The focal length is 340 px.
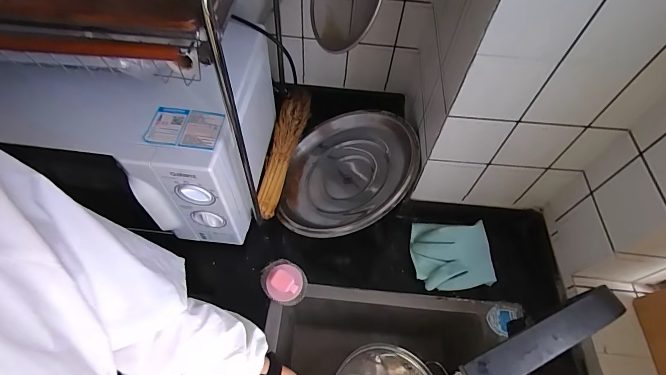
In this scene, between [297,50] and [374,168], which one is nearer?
[374,168]

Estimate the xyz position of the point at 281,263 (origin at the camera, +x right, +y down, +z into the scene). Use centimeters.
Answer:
(-9.3, 13.7, 61.9)

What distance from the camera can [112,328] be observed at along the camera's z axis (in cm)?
30.2

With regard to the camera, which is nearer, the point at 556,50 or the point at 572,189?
the point at 556,50

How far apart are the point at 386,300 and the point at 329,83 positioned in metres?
0.531

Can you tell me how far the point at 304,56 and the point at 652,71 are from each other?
61.4cm

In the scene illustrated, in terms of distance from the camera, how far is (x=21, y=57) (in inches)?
16.18

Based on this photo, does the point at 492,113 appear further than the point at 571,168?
No

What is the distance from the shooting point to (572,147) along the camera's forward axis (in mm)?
532

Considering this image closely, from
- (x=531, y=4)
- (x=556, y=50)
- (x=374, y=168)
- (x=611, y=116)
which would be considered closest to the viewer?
(x=531, y=4)

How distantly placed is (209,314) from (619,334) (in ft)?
1.988

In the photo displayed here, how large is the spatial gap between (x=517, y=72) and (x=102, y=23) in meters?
0.461

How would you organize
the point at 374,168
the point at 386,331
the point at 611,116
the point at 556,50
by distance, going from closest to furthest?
1. the point at 556,50
2. the point at 611,116
3. the point at 374,168
4. the point at 386,331

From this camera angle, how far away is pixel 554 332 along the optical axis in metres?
0.318

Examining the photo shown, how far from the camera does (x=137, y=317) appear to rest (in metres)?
0.311

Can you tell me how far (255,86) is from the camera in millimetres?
769

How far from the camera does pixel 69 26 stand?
332 mm

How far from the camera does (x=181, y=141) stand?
464mm

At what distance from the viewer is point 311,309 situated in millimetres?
687

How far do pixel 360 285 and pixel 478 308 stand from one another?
21.7 centimetres

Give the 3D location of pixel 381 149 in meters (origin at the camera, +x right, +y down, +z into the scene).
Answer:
(0.100, -0.078, 0.712)

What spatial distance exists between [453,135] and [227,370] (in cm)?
44.2

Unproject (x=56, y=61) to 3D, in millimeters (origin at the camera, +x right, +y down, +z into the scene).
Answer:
(-328, -149, 408)
